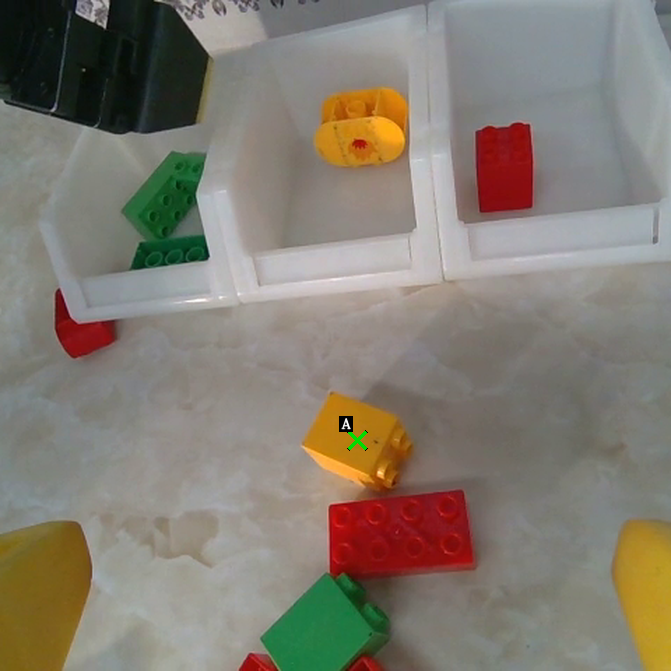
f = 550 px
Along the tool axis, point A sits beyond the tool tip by 14 cm.
